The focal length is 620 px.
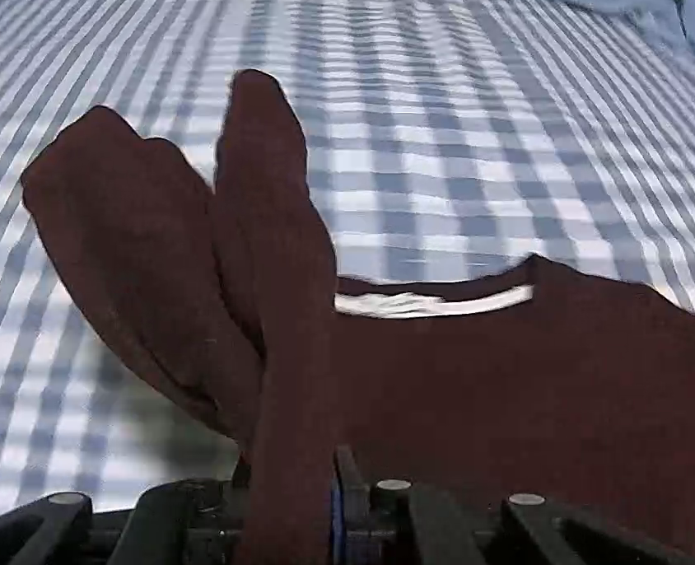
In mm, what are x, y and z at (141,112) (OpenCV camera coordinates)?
(-191, -162, 534)

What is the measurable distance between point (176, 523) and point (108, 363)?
0.279m

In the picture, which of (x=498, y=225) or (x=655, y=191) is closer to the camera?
(x=498, y=225)

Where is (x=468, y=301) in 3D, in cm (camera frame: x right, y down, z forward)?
(8.1, 1.3, 40.2)

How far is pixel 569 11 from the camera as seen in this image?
0.891 m

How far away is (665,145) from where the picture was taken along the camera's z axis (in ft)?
1.991

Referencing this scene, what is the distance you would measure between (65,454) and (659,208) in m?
0.522

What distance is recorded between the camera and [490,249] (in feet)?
1.452

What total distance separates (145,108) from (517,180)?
1.139ft

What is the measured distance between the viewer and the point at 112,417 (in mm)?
313

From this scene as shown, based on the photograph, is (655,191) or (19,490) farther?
(655,191)

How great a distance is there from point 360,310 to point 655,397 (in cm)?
20.5

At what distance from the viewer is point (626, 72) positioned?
73.8cm

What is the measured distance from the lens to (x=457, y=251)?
1.433 ft

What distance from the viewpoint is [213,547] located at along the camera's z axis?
0.087 metres

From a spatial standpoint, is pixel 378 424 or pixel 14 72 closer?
pixel 378 424

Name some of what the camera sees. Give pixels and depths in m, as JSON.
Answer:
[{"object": "blue-and-white checked bed sheet", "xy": [456, 70], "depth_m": 0.656}]

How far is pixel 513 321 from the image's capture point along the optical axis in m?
0.393
